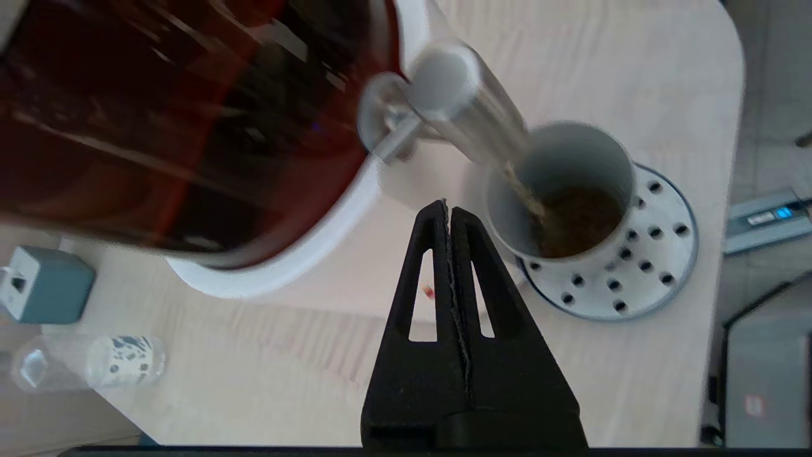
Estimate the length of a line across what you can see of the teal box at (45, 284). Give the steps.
Physical size: about 14.7 cm
Opposite edges: (40, 323), (51, 249)
Size in pixels = sqrt((51 - 40)^2 + (323 - 249)^2) = 75 px
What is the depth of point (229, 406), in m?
0.520
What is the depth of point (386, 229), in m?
0.191
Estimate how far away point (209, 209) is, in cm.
16.4
